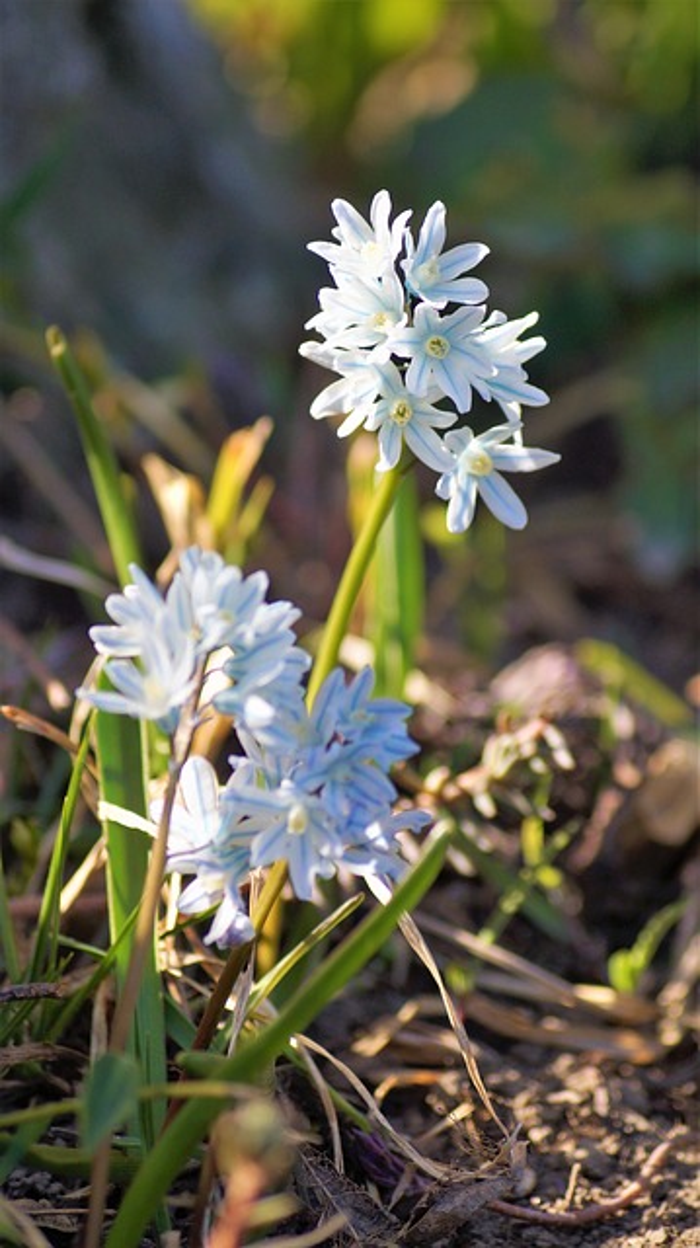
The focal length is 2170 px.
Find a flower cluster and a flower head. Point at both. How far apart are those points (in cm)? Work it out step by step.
Flower cluster: at (281, 740), depth ~ 29.5 cm
Flower head: at (422, 355), depth ~ 30.8 cm
Difference across the image ~ 5.7 cm
Depth difference = 30.8 - 29.5 = 1.3 cm
Total distance = sqrt(difference across the image**2 + depth difference**2) = sqrt(5.7**2 + 1.3**2) = 5.8 cm
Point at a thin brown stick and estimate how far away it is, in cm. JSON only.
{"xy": [591, 1209], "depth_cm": 34.7}
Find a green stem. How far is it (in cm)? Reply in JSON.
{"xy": [98, 459], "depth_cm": 40.9}
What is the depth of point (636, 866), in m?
0.455
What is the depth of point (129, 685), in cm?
29.2
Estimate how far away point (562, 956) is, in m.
0.430
